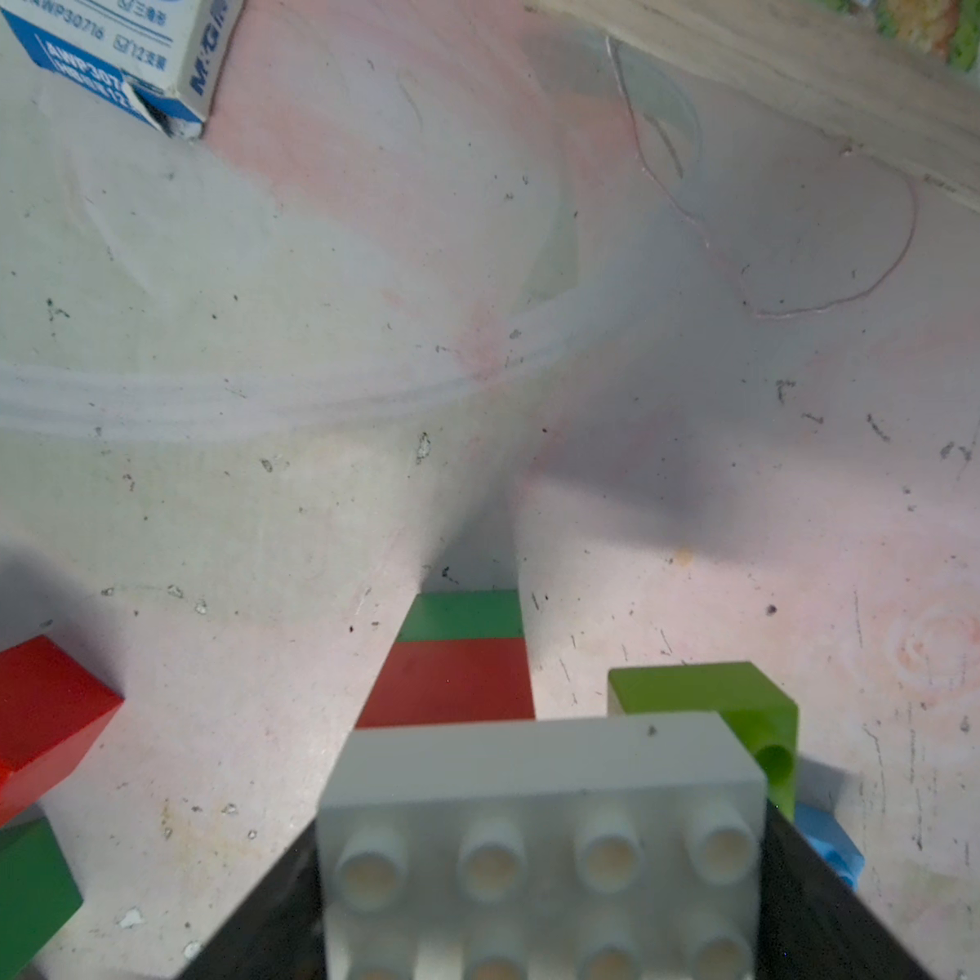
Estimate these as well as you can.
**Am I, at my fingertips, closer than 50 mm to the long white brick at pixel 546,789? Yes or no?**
yes

